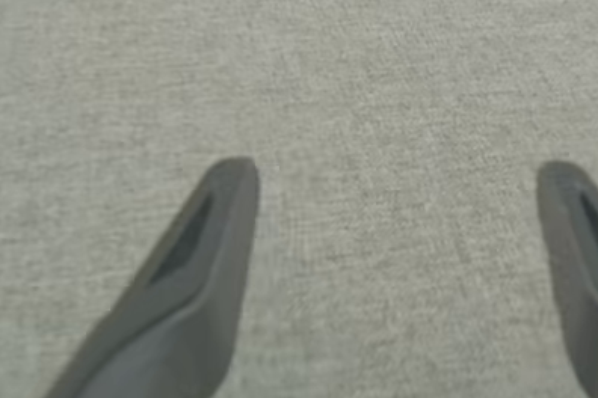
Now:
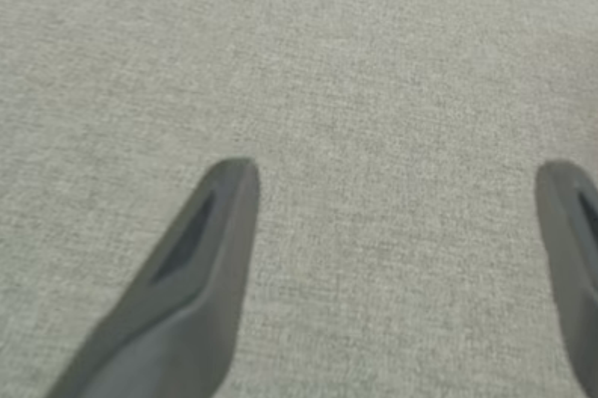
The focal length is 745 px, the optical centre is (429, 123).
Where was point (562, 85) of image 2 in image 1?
[382, 63]
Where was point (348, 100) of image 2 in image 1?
[8, 223]
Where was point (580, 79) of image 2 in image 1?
[409, 42]
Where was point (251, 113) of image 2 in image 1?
out of view
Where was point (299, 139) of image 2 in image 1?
out of view
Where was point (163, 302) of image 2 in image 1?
on the gripper
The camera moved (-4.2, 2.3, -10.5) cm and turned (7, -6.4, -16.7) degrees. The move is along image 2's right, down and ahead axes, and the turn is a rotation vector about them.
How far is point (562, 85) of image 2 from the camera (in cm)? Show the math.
In image 1: (382, 63)
Lens distortion: small
Corrected for the turn = (382, 63) rotated by (-7, 6.4, 16.7) degrees = (470, 154)
Parallax in x = 470 − 562 = -92 px
Pixels from centre = 470 − 429 = 41 px
Depth = (focal length × move right − pixels from centre × move ahead) / parallax = (745 × (-4.2) − 41 × (-10.5)) / (-92) = (-3129 − (-430.5)) / (-92) = -2698.5 / (-92) = 29.3 cm
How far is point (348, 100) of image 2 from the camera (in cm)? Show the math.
In image 1: (8, 223)
Lens distortion: too large to triangulate
Depth by eye ≈ 25.1 cm
